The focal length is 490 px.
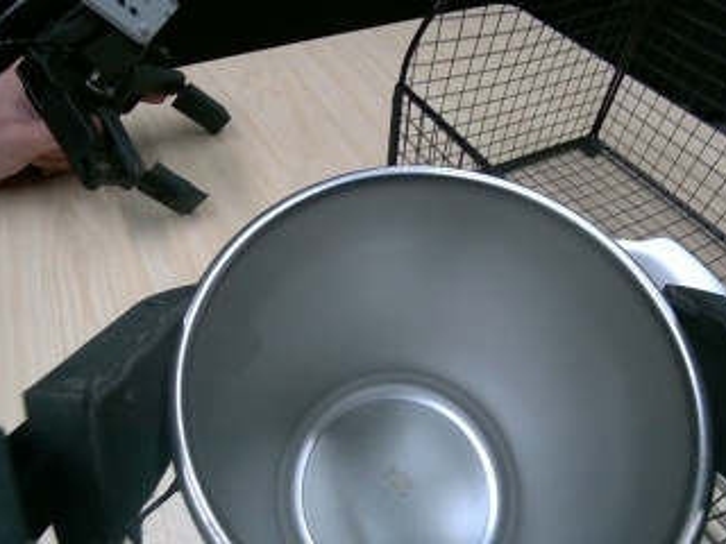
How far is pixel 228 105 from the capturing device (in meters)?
0.44

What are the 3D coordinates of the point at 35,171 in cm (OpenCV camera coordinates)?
(-24.6, -7.6, 37.8)

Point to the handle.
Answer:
[668, 266]

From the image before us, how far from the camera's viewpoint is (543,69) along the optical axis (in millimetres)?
503

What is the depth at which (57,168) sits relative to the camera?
368 millimetres

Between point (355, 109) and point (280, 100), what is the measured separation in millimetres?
69

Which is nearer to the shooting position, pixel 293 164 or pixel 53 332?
pixel 53 332

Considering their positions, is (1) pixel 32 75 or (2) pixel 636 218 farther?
(2) pixel 636 218

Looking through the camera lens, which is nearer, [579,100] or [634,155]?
[634,155]

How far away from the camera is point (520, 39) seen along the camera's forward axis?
21.53 inches

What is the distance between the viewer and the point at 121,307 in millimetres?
301

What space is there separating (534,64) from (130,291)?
445 mm

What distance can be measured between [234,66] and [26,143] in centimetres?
22.2

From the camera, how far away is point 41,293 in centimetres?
30.6

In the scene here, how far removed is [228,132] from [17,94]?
0.14 metres

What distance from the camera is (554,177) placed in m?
0.39

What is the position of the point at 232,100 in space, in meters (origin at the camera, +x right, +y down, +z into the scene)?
(-0.117, -0.154, 0.447)

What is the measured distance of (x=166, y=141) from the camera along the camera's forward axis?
406mm
